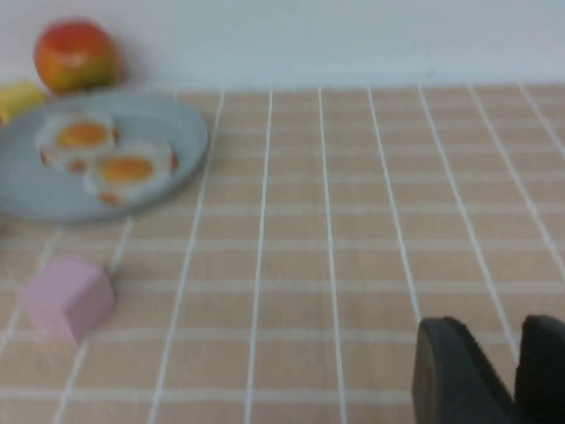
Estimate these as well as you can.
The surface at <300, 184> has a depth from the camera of 44 cm.
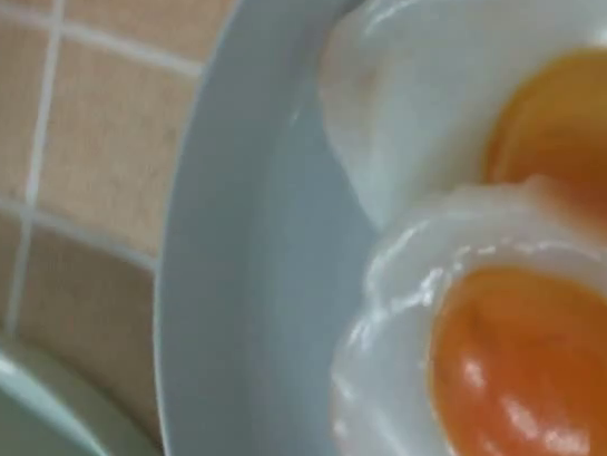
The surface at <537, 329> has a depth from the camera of 13 cm.
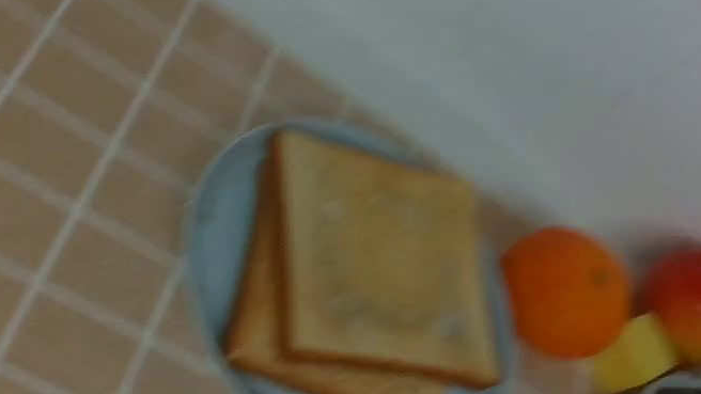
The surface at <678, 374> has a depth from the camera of 58 cm.
